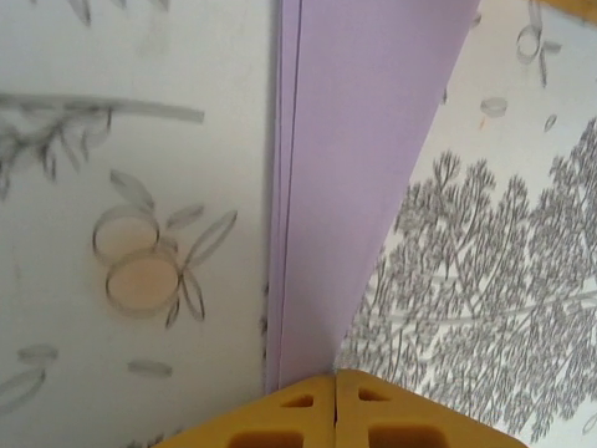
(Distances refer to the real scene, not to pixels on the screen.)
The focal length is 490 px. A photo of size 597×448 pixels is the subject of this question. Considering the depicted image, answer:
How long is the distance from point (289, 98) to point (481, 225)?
5.4 cm

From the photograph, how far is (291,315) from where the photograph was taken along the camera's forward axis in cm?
8.6

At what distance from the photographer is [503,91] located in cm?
9.7

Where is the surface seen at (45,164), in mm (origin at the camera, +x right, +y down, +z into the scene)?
(-32, -7, 63)

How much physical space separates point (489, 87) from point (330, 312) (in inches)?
2.14

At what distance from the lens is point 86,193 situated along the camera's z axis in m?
0.07

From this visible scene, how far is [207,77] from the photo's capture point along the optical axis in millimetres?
69

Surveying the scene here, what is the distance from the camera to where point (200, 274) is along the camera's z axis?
76 mm

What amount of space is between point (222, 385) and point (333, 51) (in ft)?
0.19

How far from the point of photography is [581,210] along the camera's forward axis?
4.75 inches

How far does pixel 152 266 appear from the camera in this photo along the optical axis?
73 millimetres

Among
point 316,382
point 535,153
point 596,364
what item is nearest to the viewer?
point 316,382

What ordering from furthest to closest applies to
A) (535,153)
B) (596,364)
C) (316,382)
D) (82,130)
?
(596,364) > (535,153) > (316,382) > (82,130)

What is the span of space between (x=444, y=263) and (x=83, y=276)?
6.8 centimetres

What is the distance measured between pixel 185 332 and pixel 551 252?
9.2cm

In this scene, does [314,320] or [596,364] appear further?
[596,364]

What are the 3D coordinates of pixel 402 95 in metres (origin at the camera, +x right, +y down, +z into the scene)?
(0.018, -0.023, 0.085)

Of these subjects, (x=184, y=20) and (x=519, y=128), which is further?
(x=519, y=128)

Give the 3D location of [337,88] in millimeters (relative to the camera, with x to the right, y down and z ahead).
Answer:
(6, -22, 79)

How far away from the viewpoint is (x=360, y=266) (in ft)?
0.30

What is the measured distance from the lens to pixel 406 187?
91 millimetres

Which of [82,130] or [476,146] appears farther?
[476,146]

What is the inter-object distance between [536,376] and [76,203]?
0.12m
